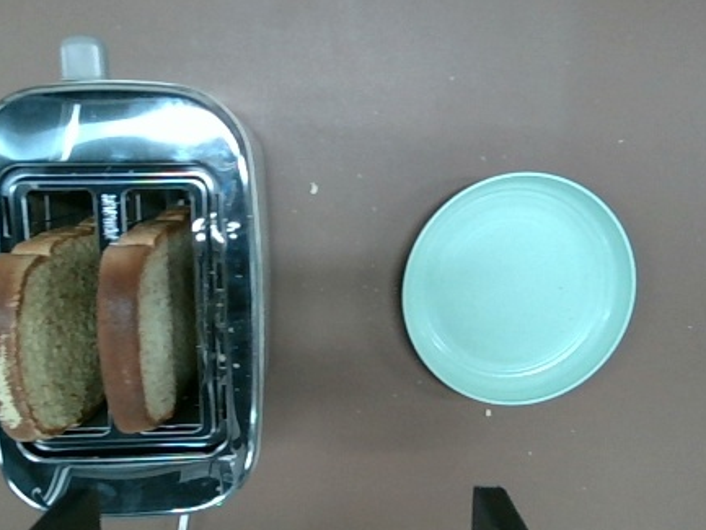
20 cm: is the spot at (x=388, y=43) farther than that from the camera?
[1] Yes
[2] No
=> [1]
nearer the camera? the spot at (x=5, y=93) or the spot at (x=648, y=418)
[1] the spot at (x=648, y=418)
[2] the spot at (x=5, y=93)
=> [2]
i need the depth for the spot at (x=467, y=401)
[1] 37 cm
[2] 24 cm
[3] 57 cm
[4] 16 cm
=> [3]
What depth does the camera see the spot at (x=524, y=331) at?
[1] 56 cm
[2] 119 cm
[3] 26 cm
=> [1]
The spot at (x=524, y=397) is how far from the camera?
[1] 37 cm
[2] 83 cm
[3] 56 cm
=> [3]
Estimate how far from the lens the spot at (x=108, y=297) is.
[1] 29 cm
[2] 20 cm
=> [1]
